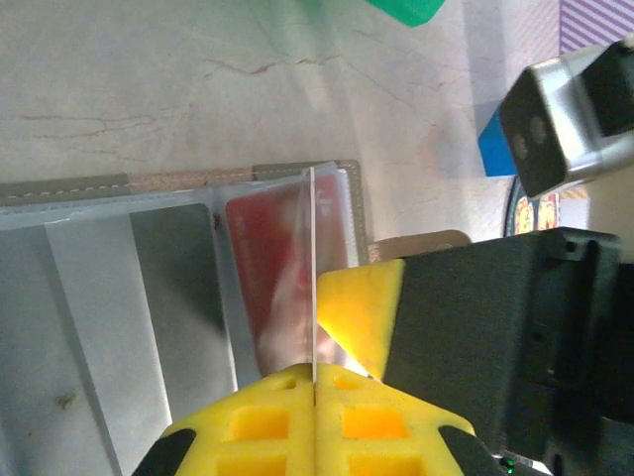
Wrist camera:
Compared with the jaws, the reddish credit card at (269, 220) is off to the left.
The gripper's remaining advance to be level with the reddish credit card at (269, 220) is 2.2 in.
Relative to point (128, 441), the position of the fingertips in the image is higher.
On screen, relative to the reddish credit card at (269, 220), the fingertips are lower.
